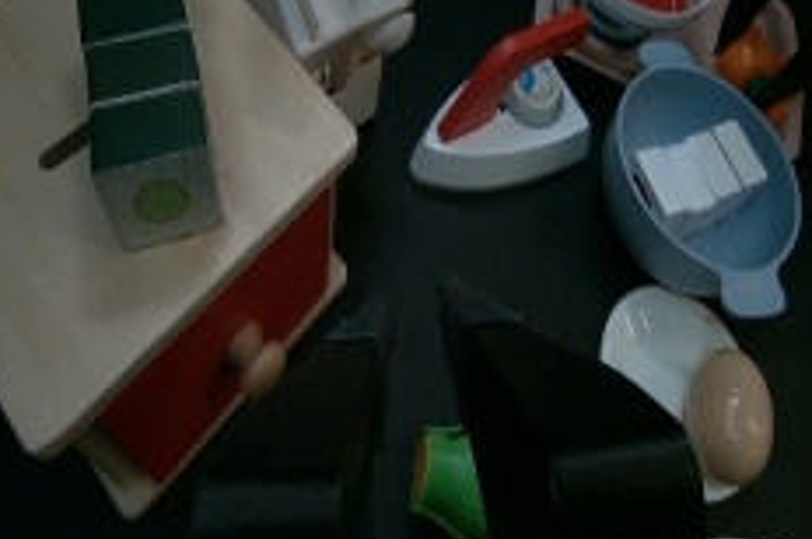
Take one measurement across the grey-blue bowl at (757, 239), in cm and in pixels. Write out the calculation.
Actual size ≈ 12.9 cm
Edges: (669, 283), (744, 99)
Apparent size = √((744 − 669)² + (283 − 99)²) = 199 px
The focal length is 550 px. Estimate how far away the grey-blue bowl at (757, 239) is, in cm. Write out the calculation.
Depth = focal length × actual size ÷ apparent size = 550 × 12.9 ÷ 199 = 35.7 cm
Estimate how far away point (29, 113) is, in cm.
22.5
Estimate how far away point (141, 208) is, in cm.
19.7
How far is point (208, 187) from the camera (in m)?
0.201
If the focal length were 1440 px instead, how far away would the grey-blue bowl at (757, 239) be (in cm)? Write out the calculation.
Depth = focal length × actual size ÷ apparent size = 1440 × 12.9 ÷ 199 = 93.3 cm
